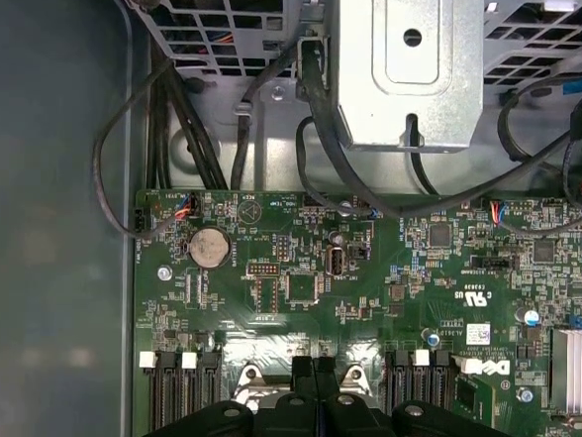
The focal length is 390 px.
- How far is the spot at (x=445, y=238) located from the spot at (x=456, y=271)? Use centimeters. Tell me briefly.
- Taking depth into account, the spot at (x=445, y=238) and the spot at (x=456, y=271) are 1.9 cm apart.
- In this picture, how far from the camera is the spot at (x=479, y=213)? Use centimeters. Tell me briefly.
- The spot at (x=479, y=213) lies at roughly 21.2 cm from the camera.
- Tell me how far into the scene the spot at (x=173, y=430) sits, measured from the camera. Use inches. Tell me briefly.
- The estimated depth of the spot at (x=173, y=430) from the camera is 3.7 in.
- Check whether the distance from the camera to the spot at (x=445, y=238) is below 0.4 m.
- Yes
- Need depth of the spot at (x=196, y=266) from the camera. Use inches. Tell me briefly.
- In camera coordinates, the spot at (x=196, y=266) has a depth of 8.1 in.
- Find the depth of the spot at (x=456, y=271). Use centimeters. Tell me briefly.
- The distance from the camera to the spot at (x=456, y=271) is 21.1 cm.
